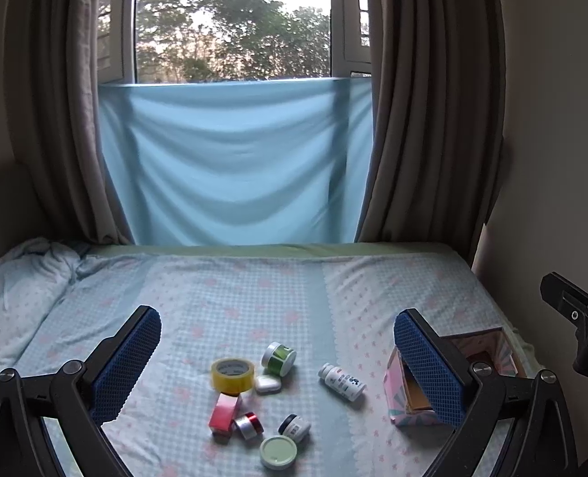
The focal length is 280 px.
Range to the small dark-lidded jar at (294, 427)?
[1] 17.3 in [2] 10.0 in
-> [1] 17.3 in
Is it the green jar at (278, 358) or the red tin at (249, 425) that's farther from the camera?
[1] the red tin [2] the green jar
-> [2] the green jar
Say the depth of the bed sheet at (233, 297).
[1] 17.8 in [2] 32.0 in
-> [2] 32.0 in
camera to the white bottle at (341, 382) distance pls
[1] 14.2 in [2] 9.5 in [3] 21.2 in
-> [3] 21.2 in
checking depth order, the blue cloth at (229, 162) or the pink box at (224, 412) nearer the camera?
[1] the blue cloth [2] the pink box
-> [2] the pink box
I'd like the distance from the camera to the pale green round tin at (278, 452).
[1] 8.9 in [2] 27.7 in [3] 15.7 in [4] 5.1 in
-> [3] 15.7 in
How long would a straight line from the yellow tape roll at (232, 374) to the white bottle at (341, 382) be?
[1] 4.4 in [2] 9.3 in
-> [2] 9.3 in
